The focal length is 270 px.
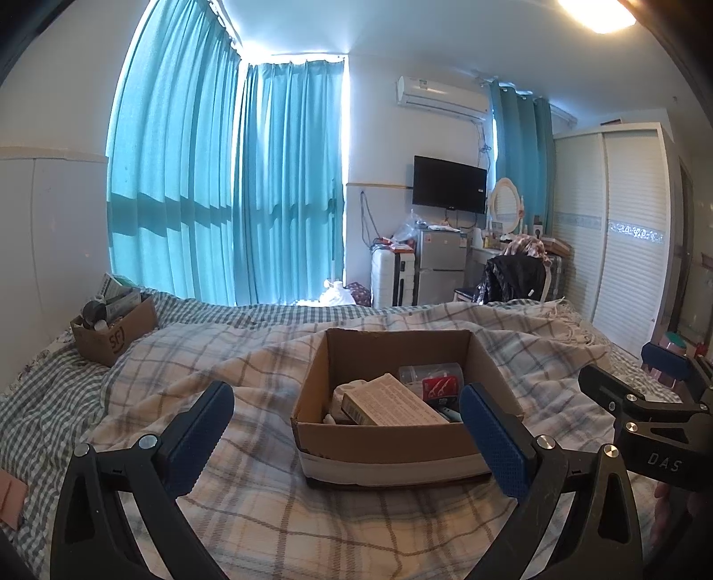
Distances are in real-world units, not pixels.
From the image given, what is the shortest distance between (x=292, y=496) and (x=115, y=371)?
14.74 inches

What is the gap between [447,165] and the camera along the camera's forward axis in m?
2.045

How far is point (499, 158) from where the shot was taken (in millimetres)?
2048

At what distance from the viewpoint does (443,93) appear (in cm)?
175.9

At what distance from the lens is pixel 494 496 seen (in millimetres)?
210

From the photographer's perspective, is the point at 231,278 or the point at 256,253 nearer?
the point at 231,278

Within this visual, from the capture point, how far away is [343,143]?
2109 mm

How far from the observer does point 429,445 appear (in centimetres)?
21.3

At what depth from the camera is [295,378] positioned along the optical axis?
0.422 meters

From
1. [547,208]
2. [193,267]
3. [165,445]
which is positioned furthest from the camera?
[547,208]

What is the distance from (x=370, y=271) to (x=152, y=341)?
2.068m

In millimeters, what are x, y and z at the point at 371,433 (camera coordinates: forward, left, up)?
(212, -21, -107)

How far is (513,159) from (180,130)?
2763 millimetres

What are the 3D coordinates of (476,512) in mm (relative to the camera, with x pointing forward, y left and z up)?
(206, -139, -220)

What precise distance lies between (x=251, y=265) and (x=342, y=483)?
2300 millimetres

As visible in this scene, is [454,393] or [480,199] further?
[480,199]

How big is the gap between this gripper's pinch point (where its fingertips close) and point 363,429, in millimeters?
106

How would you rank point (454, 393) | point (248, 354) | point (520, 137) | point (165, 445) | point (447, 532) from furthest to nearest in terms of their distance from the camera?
1. point (520, 137)
2. point (248, 354)
3. point (454, 393)
4. point (447, 532)
5. point (165, 445)

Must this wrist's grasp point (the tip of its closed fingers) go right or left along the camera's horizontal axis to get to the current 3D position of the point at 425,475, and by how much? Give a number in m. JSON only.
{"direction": "right", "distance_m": 0.080}

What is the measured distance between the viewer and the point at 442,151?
6.739ft

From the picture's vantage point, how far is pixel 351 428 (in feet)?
0.694

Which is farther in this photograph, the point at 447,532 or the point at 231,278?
the point at 231,278

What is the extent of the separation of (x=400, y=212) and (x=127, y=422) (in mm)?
2316

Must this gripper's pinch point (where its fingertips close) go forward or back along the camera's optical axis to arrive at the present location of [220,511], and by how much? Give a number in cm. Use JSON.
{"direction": "forward", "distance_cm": 2.5}

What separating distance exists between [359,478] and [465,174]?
2.517 m

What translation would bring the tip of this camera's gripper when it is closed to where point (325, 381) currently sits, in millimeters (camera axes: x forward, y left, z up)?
(241, 27, -70)

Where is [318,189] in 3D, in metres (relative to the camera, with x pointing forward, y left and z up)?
(2.235, 0.235, 1.015)
